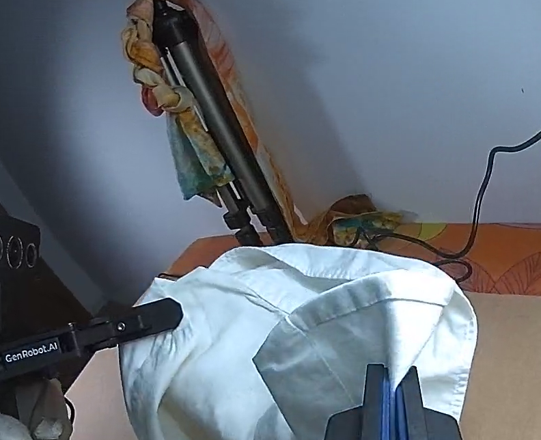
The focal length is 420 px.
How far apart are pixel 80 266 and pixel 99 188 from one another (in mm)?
876

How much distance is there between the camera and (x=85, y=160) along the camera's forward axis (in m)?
0.838

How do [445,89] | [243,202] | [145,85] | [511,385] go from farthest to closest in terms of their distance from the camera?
[243,202]
[145,85]
[445,89]
[511,385]

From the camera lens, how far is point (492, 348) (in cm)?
24.1

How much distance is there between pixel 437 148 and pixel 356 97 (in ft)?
0.265

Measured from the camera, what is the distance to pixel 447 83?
27.7 cm

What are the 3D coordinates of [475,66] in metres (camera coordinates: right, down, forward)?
(0.135, -0.111, 0.254)

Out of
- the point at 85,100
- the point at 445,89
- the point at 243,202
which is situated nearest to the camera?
the point at 445,89

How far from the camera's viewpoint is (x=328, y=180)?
42.5cm

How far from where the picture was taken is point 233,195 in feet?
1.486

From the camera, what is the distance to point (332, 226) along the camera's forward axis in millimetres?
436

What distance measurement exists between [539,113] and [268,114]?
0.848 ft

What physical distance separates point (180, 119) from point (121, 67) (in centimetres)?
21.8

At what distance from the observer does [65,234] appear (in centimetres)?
142.7

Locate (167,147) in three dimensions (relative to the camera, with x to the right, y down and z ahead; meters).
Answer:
(-0.150, -0.103, 0.586)

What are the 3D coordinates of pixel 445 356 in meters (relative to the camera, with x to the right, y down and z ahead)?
(0.052, 0.042, 0.115)

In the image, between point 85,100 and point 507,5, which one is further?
point 85,100

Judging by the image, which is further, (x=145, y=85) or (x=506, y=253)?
(x=145, y=85)

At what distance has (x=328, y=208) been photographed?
45.1 centimetres

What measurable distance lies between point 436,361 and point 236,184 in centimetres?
34.4

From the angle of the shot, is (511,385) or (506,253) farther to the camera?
(506,253)

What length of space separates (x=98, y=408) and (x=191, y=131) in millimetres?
360

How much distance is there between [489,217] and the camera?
328 millimetres
